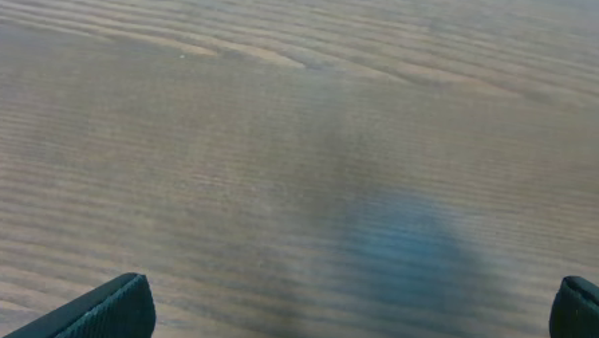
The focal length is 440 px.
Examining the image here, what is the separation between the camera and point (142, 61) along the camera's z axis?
303 mm

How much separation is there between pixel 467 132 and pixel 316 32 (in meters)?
0.135

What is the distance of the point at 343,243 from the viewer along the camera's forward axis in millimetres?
229

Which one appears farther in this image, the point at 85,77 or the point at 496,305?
the point at 85,77

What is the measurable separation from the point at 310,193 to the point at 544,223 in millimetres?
135

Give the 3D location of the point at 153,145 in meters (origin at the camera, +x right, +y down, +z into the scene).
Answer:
(-0.083, -0.014, 0.262)

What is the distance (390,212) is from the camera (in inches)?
9.42

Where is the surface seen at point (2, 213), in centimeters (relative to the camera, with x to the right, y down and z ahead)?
(-14.7, 2.2, 23.6)

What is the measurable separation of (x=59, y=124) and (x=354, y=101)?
178 mm

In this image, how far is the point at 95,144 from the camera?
26.2 centimetres

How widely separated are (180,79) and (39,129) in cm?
8.4

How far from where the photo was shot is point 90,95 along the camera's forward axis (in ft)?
0.929

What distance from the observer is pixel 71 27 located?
0.320 metres

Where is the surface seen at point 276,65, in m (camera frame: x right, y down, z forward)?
(-0.015, -0.073, 0.305)

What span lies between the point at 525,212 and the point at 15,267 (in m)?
0.264

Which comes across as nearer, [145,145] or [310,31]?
[145,145]

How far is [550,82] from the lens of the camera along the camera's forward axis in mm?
304

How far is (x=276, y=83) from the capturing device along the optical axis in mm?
294

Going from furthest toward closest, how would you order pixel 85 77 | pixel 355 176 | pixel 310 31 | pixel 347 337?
pixel 310 31, pixel 85 77, pixel 355 176, pixel 347 337

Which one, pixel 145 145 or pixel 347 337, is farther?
pixel 145 145

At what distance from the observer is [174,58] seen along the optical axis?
30.5cm

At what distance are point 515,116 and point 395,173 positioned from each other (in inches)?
4.07

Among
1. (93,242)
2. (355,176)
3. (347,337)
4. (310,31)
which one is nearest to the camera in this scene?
(347,337)
